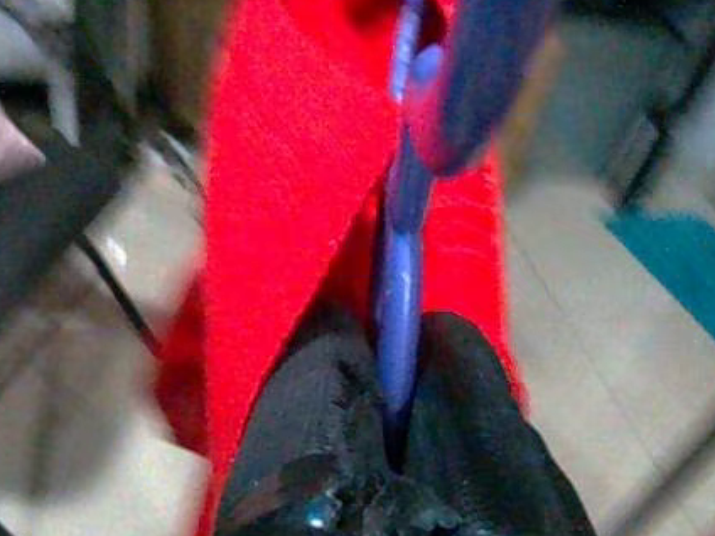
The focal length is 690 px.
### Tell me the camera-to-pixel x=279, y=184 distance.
Roughly 97 mm from the viewpoint.

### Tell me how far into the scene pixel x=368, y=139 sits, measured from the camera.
87 mm, roughly.

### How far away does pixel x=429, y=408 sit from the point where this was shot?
Its depth is about 73 mm.

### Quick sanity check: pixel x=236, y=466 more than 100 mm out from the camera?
no

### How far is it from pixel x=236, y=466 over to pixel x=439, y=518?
approx 20 mm

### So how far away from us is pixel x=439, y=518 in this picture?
Pixel x=439, y=518 sits about 61 mm away.

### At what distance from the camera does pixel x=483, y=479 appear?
63 mm or so.

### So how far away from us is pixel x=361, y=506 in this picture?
Pixel x=361, y=506 sits about 61 mm away.

